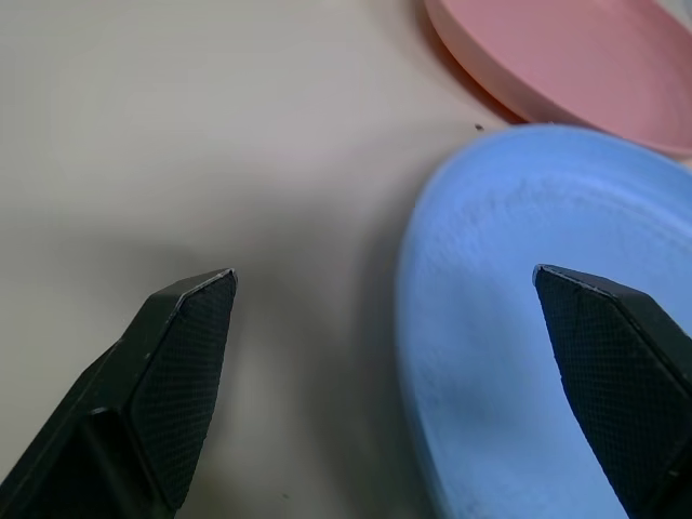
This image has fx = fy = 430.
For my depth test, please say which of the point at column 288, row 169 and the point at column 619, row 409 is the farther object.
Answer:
point at column 288, row 169
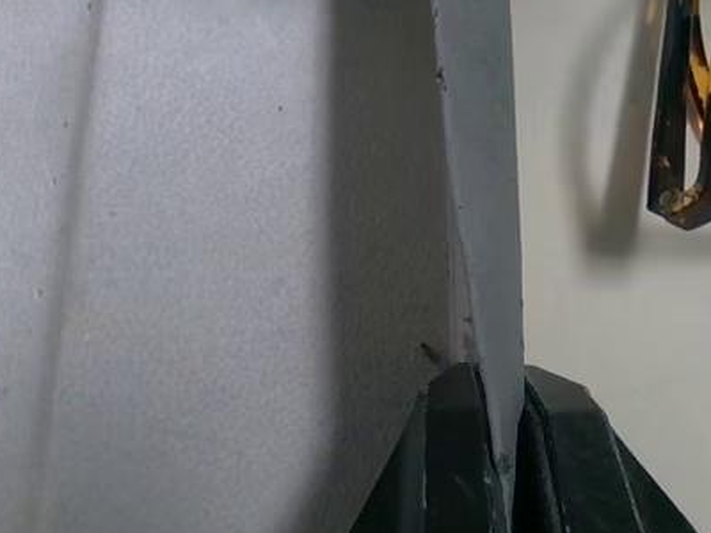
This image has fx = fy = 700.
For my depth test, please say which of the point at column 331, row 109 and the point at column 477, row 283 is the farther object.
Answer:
point at column 331, row 109
